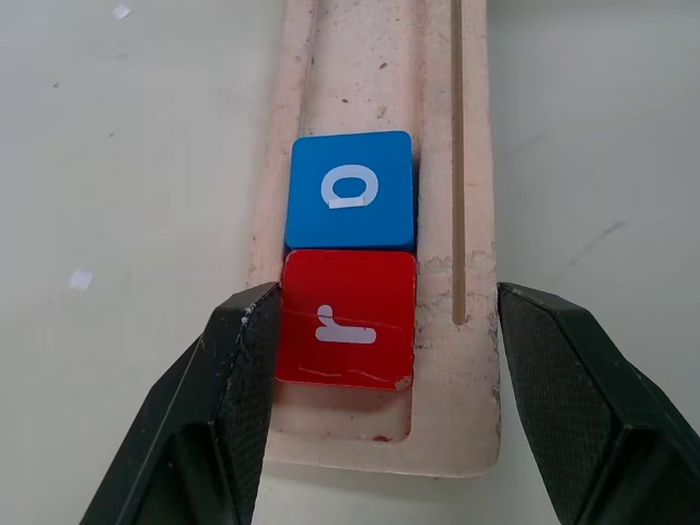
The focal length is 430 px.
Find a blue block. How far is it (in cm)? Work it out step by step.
Location: (351, 181)
Edge pixels: (289, 190), (412, 190)
Apparent span = 412 − 289 = 123 px
Actual span ≈ 3.3 cm
Depth = focal length × actual span / apparent span = 430 × 3.3 / 123 = 11.5 cm
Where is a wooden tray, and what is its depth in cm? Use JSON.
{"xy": [368, 65], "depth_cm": 12.7}
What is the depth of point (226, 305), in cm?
8.7
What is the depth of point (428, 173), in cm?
11.1
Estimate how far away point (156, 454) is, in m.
0.057
